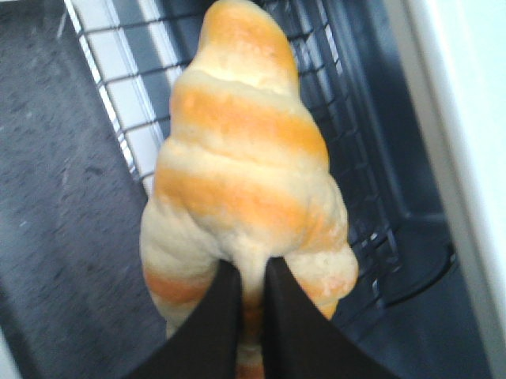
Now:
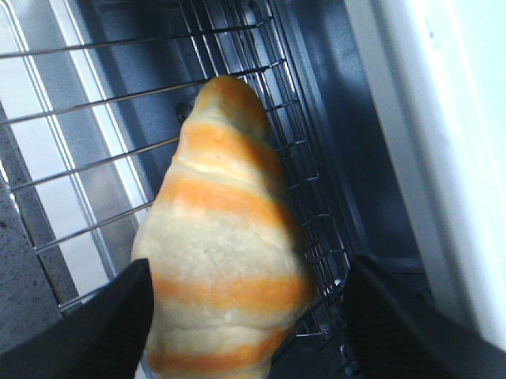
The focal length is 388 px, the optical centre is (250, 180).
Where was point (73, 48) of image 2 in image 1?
[151, 22]
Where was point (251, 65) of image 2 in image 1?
[295, 32]
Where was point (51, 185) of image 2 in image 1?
[140, 134]
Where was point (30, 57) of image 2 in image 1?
[121, 30]
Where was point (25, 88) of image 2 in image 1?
[118, 55]
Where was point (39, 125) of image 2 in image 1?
[129, 86]
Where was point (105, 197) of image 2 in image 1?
hidden
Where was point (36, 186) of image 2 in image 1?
[129, 134]
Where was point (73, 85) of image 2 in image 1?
[152, 53]
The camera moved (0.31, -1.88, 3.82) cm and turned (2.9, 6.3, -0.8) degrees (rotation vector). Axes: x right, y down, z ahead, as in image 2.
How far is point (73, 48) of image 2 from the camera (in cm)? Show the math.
Match in image 1: (151, 22)
Lens distortion: small
Corrected for the turn = (151, 22) rotated by (-2.9, -6.3, 0.8) degrees = (109, 38)
Disparity in x = 109 − 73 = 36 px
Pixels from centre = 109 − 250 = -141 px
Depth = (focal length × move right − pixels from centre × move ahead) / disparity = (388 × 0.31 − (-141) × 3.82) / 36 = (120.28 − (-538.62)) / 36 = 658.9 / 36 = 18.3 cm
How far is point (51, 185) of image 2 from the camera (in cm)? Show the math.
Match in image 1: (140, 134)
Lens distortion: small
Corrected for the turn = (140, 134) rotated by (-2.9, -6.3, 0.8) degrees = (93, 151)
Disparity in x = 93 − 51 = 42 px
Pixels from centre = 93 − 250 = -157 px
Depth = (focal length × move right − pixels from centre × move ahead) / disparity = (388 × 0.31 − (-157) × 3.82) / 42 = (120.28 − (-599.74)) / 42 = 720.02 / 42 = 17.1 cm
